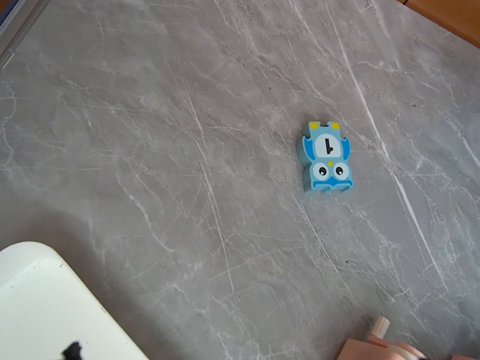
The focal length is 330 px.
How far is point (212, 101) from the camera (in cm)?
34.8
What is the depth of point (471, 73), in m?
0.450
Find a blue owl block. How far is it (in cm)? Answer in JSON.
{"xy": [324, 150], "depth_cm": 34.5}
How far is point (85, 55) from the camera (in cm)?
32.7
